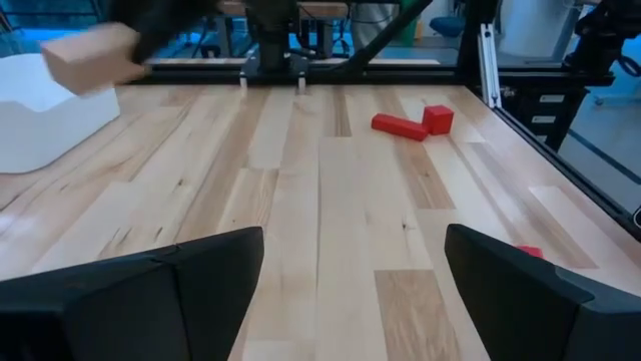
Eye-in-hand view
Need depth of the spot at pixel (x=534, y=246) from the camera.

271 mm

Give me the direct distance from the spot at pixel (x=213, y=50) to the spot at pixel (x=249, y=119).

2200 mm

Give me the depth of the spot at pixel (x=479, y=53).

555 mm

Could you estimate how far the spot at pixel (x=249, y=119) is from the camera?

476 mm

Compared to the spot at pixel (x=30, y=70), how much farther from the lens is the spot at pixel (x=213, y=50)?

1902 mm

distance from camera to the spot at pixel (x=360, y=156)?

392 mm

